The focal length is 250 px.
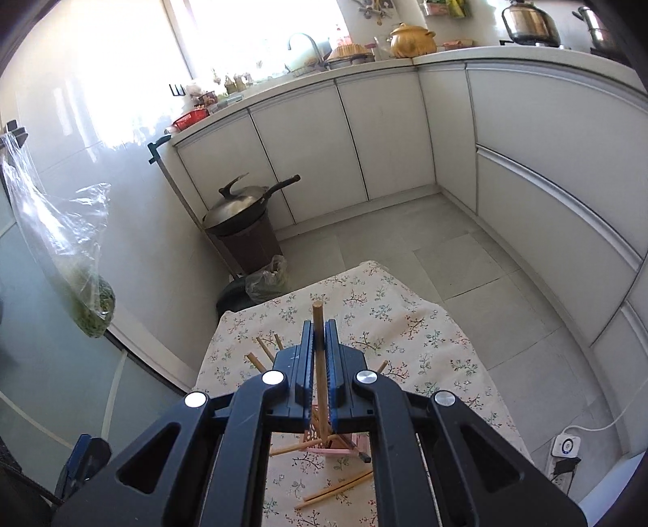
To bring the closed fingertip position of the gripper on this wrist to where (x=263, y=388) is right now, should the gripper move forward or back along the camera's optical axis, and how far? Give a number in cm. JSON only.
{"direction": "back", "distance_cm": 5.7}

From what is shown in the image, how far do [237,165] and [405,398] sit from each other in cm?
120.4

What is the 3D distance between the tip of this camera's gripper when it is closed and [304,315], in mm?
444

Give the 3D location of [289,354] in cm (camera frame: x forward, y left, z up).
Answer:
(9.8, 1.2, -3.6)

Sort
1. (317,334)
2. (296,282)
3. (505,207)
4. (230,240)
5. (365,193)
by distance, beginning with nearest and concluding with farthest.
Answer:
(317,334) < (505,207) < (230,240) < (296,282) < (365,193)

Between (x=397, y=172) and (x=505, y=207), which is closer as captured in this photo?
(x=505, y=207)

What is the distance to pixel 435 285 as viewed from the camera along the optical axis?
84.4 cm

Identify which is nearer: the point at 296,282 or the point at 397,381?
the point at 397,381

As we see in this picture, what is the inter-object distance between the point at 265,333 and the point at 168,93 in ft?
4.466

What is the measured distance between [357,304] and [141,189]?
823 millimetres

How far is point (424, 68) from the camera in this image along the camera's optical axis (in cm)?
76.4

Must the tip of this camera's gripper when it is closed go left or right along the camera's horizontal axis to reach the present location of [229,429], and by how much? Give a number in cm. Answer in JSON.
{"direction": "left", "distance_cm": 2.5}

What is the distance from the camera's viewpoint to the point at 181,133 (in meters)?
0.906

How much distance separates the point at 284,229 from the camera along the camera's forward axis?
1.325 metres

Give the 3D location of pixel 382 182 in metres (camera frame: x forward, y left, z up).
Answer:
(1.211, -0.320, 0.442)

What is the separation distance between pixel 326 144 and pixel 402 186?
0.469 meters

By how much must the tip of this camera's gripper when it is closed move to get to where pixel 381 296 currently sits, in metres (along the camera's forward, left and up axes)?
(0.411, -0.135, -0.026)

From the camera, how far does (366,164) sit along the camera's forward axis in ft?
3.731

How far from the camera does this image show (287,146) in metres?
1.043

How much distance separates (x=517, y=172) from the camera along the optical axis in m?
0.555

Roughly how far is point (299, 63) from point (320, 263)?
1.166m

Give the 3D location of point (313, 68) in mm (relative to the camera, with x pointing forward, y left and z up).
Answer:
(1102, 40, 1151)

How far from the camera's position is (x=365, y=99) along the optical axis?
36.53 inches

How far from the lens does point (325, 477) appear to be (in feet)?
0.967

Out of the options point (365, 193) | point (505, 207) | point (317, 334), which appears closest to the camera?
point (317, 334)

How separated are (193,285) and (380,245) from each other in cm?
82.5

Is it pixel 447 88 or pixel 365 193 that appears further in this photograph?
pixel 365 193
